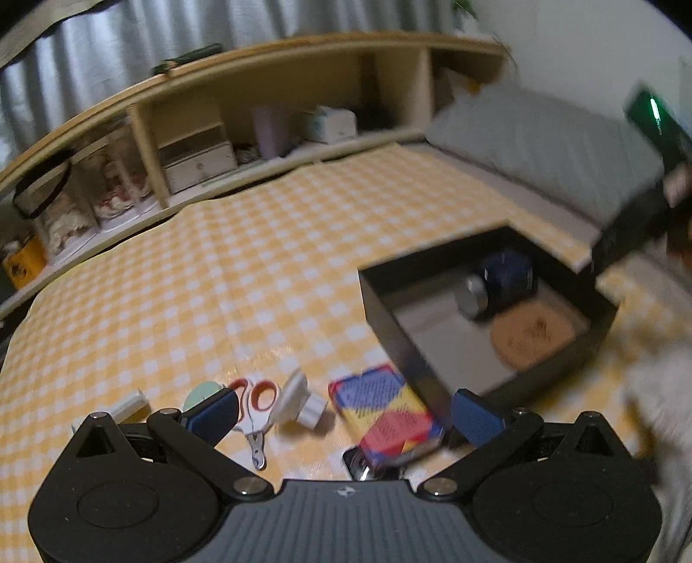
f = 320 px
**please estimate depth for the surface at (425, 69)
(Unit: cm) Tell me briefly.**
The range from the camera to the surface at (425, 69) is 63.1 cm.

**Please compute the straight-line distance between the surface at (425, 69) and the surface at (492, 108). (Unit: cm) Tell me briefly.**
The surface at (425, 69) and the surface at (492, 108) sit about 20.4 cm from each other.

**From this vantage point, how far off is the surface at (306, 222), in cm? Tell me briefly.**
From the viewpoint of this photo, the surface at (306, 222) is 50.6 cm away.

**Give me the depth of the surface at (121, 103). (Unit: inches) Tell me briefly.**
The surface at (121, 103) appears at a camera distance of 15.8 in.

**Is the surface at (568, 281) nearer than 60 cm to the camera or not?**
yes

